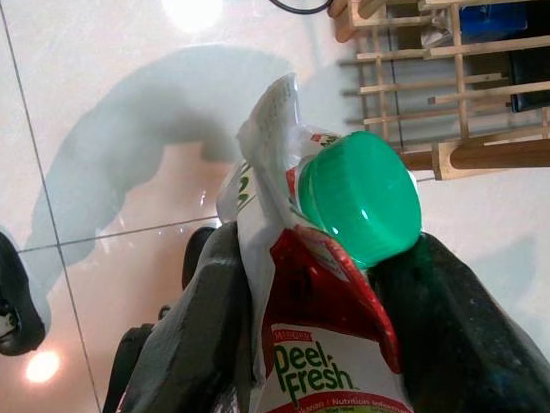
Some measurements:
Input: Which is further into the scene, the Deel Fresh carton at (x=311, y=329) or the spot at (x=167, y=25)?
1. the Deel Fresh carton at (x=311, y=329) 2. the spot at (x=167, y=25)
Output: 2.
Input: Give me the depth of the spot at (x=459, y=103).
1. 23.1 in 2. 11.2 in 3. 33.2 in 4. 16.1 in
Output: 4.
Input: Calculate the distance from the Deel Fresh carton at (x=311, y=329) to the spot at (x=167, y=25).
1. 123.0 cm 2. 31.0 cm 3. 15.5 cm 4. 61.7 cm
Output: 4.
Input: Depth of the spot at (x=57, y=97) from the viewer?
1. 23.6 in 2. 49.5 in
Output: 1.
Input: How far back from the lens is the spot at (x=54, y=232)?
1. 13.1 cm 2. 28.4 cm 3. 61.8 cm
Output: 3.
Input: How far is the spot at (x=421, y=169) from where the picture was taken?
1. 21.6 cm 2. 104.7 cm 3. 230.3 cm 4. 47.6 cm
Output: 4.
